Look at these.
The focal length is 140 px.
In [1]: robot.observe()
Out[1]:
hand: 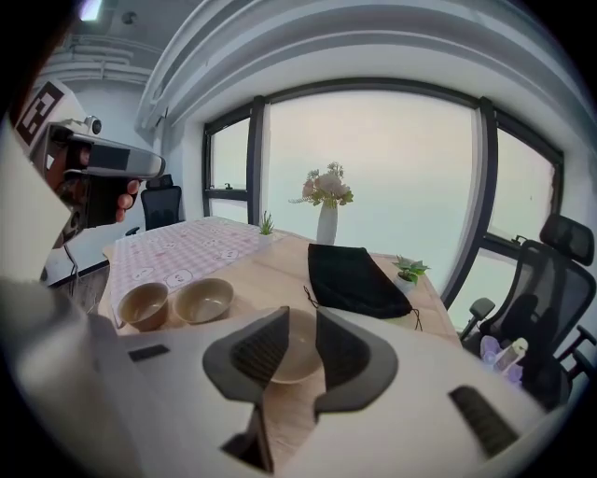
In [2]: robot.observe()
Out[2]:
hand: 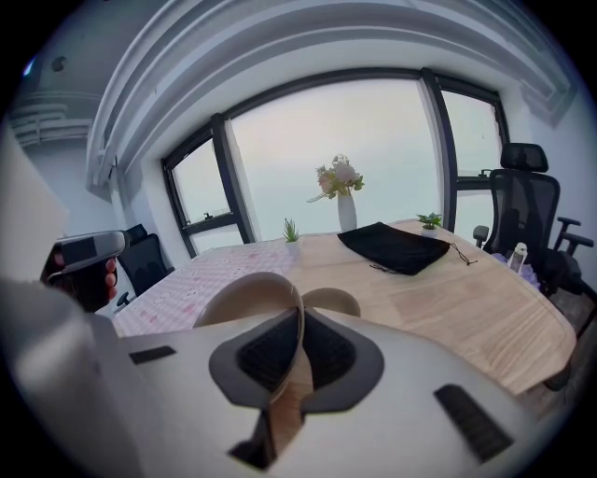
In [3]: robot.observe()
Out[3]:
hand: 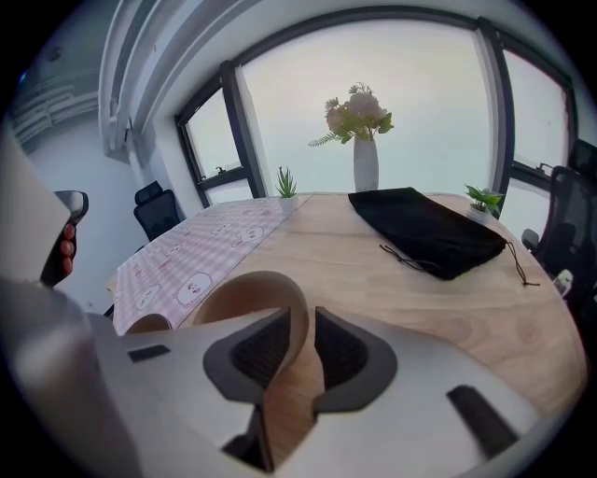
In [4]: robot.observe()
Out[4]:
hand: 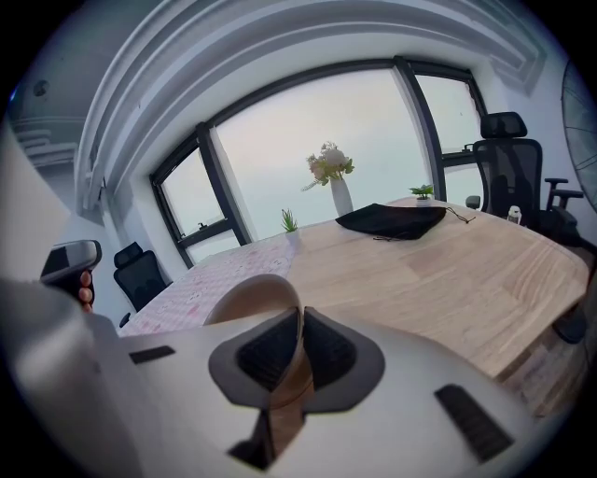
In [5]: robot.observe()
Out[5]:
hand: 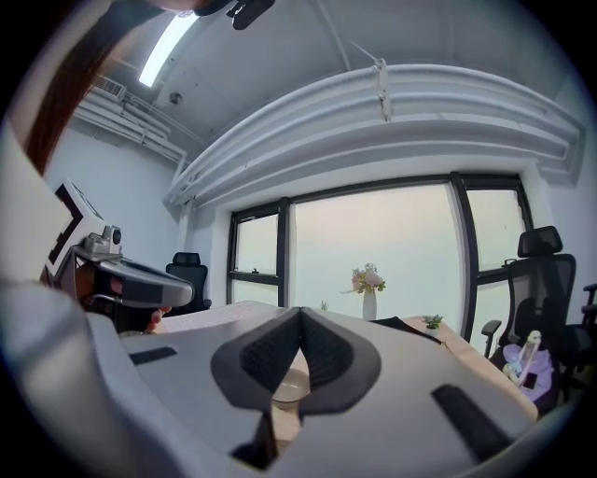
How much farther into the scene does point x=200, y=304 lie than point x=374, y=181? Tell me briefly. Roughly 0.201 meters farther from the camera.
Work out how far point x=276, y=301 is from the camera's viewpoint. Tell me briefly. 1.422 meters, roughly.
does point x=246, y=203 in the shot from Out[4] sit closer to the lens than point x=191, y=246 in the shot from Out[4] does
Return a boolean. True
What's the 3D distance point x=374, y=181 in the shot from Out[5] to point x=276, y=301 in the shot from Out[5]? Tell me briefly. Around 1.531 meters.
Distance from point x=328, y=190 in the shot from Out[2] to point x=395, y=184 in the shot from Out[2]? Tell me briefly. About 0.730 meters apart.
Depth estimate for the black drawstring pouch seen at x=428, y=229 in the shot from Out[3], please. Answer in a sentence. Its depth is about 0.219 meters.
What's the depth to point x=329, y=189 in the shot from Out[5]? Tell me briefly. Depth: 1.329 meters.
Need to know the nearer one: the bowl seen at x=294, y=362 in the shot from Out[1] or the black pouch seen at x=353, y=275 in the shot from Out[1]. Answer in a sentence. The bowl is closest.
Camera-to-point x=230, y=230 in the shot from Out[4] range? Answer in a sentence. Point x=230, y=230 in the shot from Out[4] sits about 1.193 meters away.
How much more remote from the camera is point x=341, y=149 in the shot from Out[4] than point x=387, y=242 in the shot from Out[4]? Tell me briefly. Around 0.563 meters, I think.
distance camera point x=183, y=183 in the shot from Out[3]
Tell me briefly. 1.244 meters or so.
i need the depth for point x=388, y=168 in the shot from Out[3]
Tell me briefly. Approximately 0.700 meters.
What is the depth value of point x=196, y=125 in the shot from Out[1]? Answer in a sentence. I'd say 1.186 meters.
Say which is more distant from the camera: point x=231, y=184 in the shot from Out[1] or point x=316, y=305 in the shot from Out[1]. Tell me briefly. point x=231, y=184 in the shot from Out[1]
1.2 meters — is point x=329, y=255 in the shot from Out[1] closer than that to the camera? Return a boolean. True
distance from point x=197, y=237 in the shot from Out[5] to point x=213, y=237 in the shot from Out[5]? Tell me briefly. Around 0.512 meters.
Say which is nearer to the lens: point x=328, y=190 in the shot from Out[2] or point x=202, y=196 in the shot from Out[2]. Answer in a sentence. Point x=328, y=190 in the shot from Out[2] is closer.
